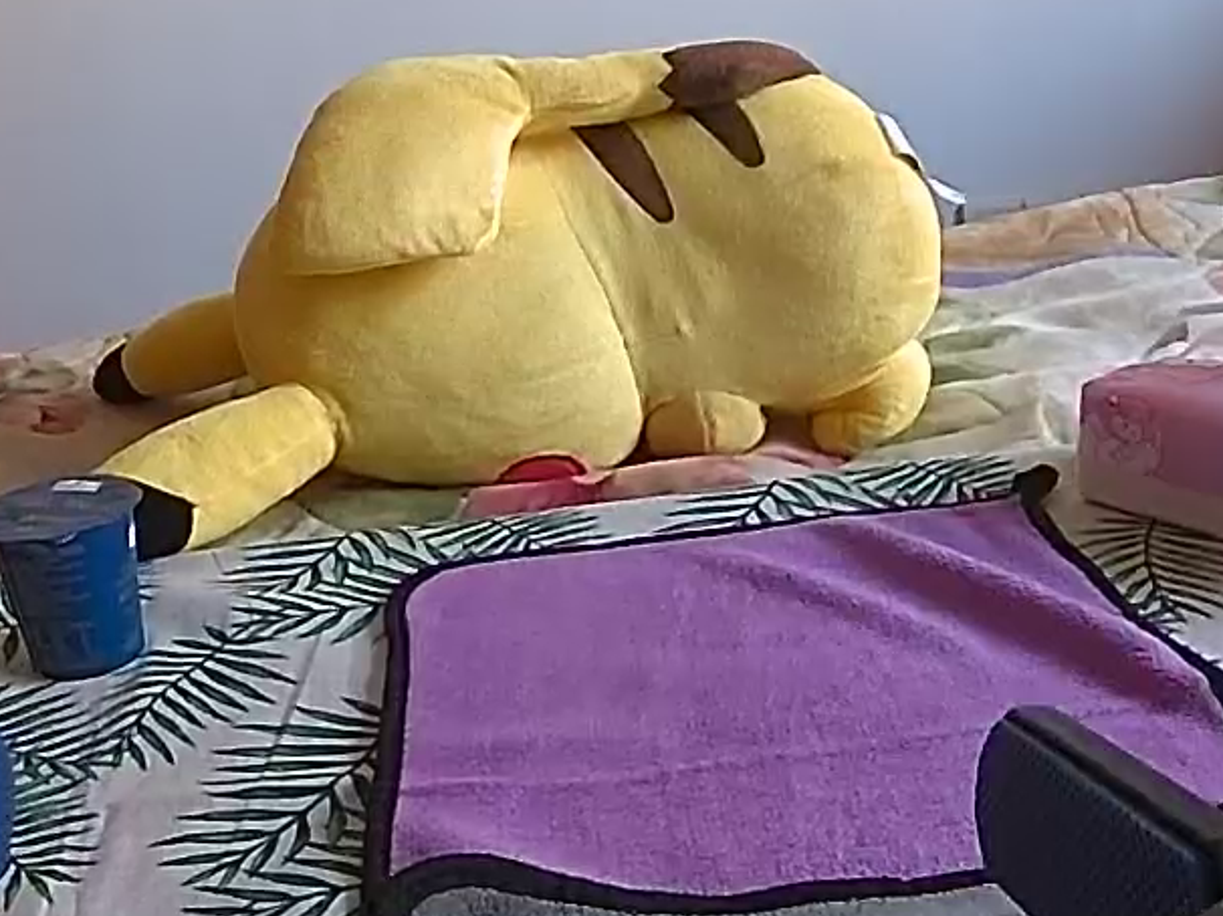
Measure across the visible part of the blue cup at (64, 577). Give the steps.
Actual size ≈ 5.4 cm
Edges: (0, 579), (137, 575)
Size in pixels = √((137 − 0)² + (579 − 575)²) = 137 px
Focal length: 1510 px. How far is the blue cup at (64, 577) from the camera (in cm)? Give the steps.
Distance = focal length × actual size / size in pixels = 1510 × 5.4 / 137 = 59.5 cm
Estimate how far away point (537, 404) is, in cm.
74.5
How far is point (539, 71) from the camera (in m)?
0.78
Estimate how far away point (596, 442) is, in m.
0.76
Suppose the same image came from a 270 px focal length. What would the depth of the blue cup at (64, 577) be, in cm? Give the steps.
Distance = focal length × actual size / size in pixels = 270 × 5.4 / 137 = 10.6 cm
